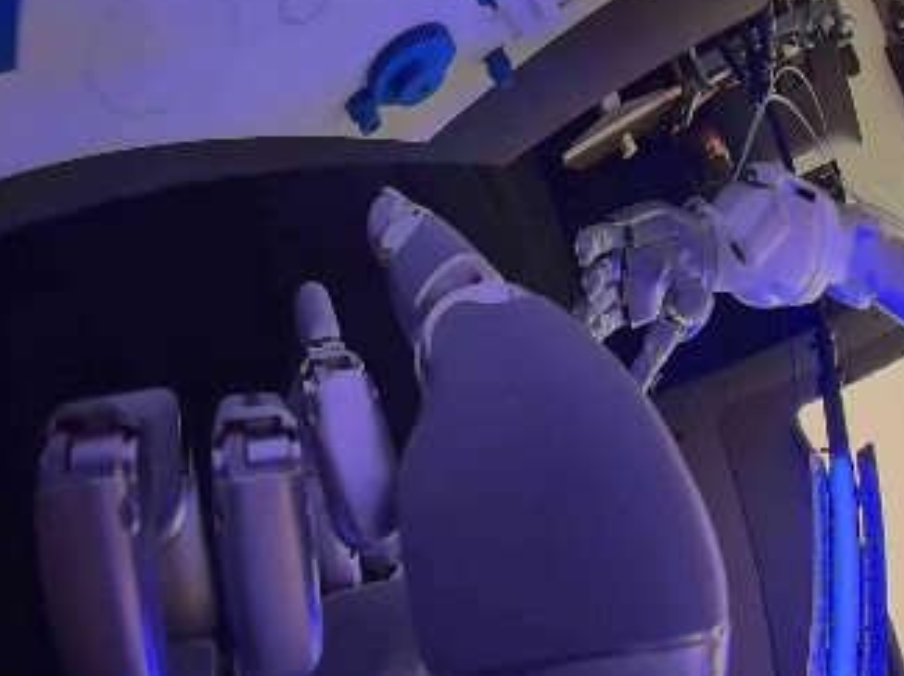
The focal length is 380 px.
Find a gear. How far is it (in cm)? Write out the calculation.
Location: (413, 68)
Edges: (377, 102), (446, 33)
Size in pixels = √((446 - 377)² + (102 - 33)²) = 98 px
Real size ≈ 5.7 cm
Depth = focal length · real size / size in pixels = 380 · 5.7 / 98 = 22.1 cm
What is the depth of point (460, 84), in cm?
29.6
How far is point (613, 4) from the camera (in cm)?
26.2
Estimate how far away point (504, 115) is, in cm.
45.0
